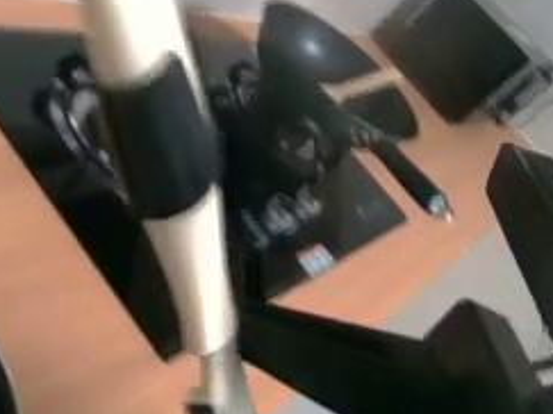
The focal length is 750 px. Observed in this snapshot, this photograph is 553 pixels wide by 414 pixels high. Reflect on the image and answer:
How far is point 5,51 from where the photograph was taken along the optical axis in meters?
0.789

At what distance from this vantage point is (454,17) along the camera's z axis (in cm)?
190.6

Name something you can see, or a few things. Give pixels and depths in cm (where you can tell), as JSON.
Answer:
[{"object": "handle", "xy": [121, 37]}, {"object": "black cooktop", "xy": [19, 73], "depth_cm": 77.9}]

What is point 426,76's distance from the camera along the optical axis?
1938 mm

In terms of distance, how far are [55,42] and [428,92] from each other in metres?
1.230

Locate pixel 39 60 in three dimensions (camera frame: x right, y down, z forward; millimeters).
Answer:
(-278, -172, 829)

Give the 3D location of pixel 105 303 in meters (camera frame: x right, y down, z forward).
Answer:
(-0.158, 0.088, 0.657)

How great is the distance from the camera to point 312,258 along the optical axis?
3.173 feet

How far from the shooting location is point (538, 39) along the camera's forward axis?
2.199 m

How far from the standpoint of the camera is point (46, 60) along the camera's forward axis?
84.1cm

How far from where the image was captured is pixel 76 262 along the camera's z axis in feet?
2.170

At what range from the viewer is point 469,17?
188.3 centimetres

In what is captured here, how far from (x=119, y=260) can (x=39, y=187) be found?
0.106 metres
